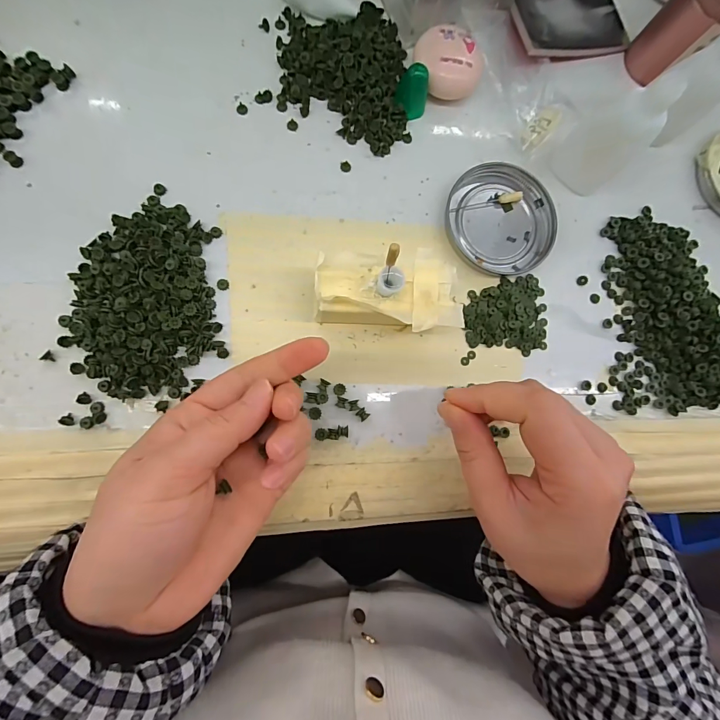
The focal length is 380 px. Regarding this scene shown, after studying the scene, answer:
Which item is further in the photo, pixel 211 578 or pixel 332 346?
pixel 332 346

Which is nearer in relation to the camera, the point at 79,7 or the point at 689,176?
the point at 79,7

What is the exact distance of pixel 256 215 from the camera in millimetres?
248

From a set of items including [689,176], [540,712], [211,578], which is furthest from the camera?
[689,176]

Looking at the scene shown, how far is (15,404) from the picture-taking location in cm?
21.7

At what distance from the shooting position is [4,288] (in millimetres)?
222

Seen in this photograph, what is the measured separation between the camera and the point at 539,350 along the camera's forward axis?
0.264 metres

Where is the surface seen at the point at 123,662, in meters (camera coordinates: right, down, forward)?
(-0.091, 0.116, 0.145)

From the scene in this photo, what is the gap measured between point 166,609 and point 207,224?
0.208 meters

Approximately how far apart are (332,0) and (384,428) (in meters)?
0.290

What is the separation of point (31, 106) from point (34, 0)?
0.236 feet

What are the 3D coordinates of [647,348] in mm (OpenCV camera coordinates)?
(208, -9, 274)

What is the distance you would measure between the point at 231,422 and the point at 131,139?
20.5cm

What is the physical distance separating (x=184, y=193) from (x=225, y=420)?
162mm

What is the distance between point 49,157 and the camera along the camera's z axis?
23.4 cm

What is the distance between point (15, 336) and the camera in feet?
0.718

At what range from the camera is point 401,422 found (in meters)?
0.244

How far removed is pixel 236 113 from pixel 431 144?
0.447 ft

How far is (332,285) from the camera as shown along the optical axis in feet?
0.704

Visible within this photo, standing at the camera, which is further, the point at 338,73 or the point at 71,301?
the point at 338,73

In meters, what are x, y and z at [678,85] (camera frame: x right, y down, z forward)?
(0.174, -0.150, 0.206)

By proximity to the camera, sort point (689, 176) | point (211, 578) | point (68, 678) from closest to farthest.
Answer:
1. point (68, 678)
2. point (211, 578)
3. point (689, 176)

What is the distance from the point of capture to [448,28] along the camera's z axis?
10.06 inches
